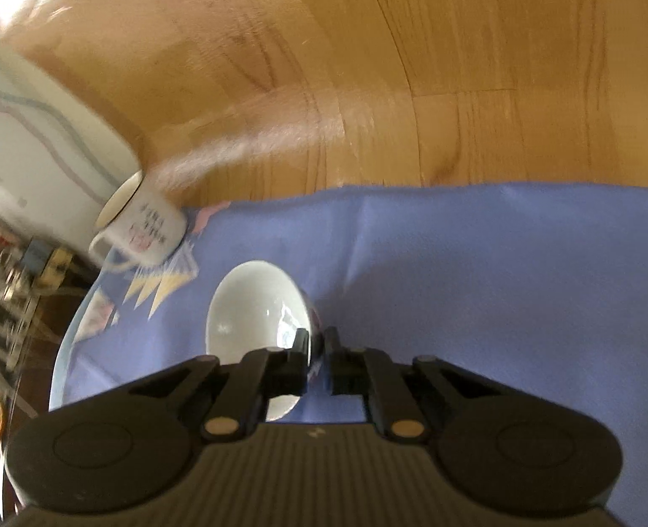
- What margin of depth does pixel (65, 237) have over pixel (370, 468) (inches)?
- ~15.1 inches
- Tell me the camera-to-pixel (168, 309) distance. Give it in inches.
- ~11.1 inches
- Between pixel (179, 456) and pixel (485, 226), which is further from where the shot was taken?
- pixel (485, 226)
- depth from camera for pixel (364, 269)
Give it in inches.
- ~8.5 inches
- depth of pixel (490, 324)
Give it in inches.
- ~6.3 inches
